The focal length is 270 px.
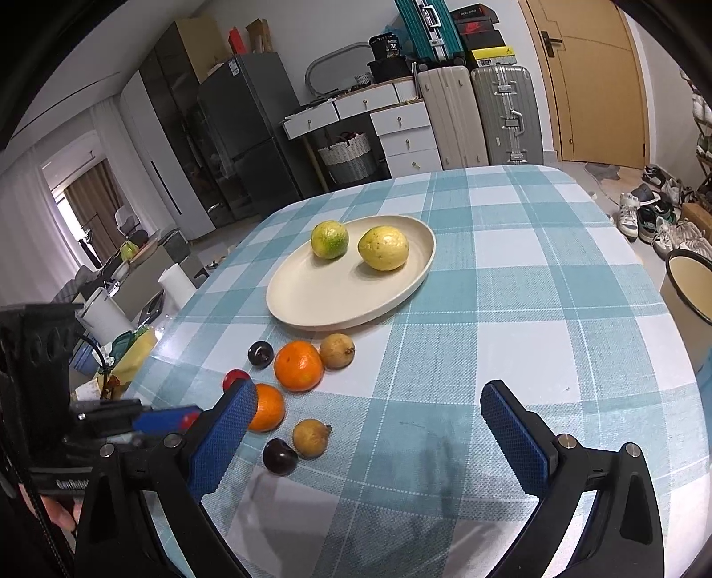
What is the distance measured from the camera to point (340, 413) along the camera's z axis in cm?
20.3

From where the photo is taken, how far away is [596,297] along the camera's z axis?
0.670ft

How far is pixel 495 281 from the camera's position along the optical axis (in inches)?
10.19

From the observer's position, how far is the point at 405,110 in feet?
4.79

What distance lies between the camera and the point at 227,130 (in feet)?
5.99

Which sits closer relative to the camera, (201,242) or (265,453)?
(265,453)

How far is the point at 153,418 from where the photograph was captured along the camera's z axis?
13.4 centimetres

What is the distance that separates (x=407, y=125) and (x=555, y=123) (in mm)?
1337

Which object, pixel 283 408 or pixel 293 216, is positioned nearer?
pixel 283 408

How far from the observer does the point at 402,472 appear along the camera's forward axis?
156 mm

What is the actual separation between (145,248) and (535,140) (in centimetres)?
242.0

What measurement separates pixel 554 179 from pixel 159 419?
2.189ft

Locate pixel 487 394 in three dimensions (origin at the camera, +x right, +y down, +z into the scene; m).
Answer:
(0.048, 0.035, 0.100)

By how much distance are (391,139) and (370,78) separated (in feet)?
1.93

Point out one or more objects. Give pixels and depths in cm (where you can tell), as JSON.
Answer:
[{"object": "plate", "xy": [328, 293], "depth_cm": 32.1}, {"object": "cream bin", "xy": [689, 284]}]

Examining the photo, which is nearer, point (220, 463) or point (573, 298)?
point (220, 463)

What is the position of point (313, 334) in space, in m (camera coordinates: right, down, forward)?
(-0.057, 0.028, 0.280)

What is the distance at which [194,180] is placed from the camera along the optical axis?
2421 millimetres
